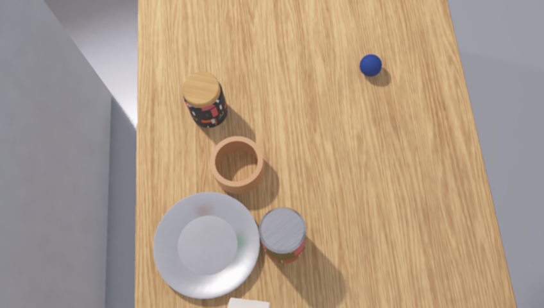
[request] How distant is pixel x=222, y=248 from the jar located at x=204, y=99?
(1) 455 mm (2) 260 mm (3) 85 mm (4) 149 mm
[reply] (2)
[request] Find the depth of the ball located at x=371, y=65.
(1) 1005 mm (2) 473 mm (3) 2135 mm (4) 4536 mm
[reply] (1)
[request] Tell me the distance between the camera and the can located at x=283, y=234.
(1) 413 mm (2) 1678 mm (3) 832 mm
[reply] (3)
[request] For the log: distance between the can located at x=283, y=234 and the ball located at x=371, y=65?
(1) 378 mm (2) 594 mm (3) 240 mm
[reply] (1)
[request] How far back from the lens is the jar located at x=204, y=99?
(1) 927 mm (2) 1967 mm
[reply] (1)
